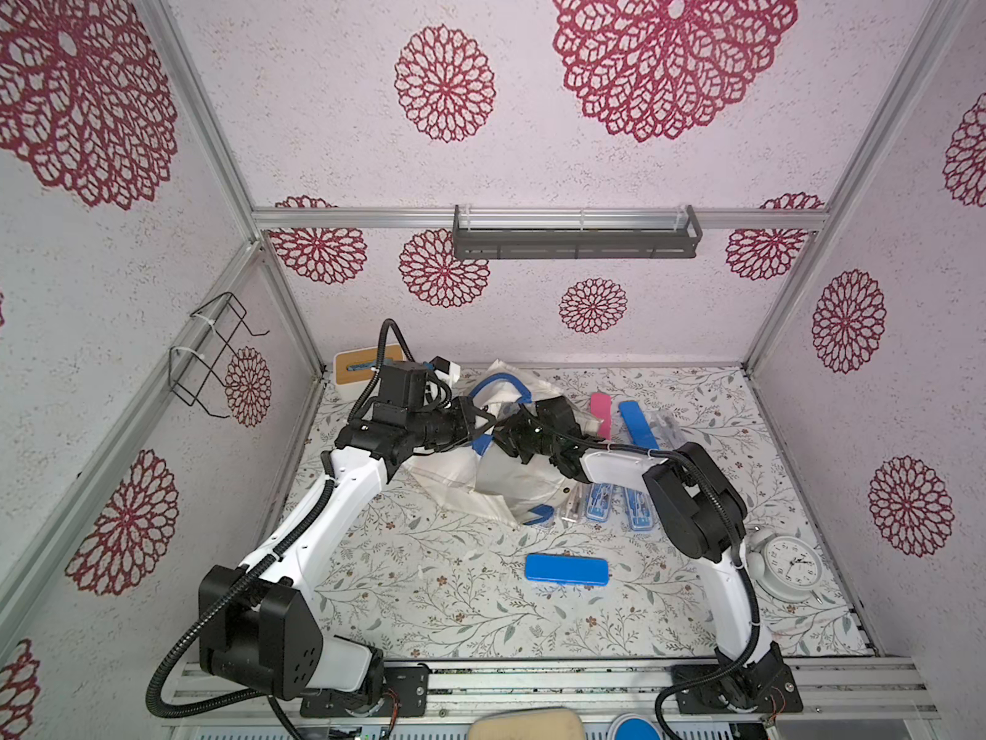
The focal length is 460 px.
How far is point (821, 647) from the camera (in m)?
0.81
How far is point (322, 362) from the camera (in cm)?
126.8
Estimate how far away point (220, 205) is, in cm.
88.5
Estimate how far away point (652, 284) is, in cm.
110.2
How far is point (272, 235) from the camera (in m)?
0.99
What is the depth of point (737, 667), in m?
0.64
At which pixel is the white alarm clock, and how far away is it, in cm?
(795, 575), 84.2 cm
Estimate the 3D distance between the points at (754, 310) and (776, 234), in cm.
20.8
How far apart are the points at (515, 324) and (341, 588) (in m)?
0.72
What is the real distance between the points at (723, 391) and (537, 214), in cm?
65.8
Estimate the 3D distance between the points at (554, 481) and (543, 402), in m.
0.18
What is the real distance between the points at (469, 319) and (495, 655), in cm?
76.0
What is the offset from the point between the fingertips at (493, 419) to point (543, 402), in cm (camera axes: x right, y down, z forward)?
8.8, -2.9, 4.6
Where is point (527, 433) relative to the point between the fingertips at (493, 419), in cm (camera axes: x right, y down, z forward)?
6.1, 3.1, 9.9
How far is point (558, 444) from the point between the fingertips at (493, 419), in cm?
12.4
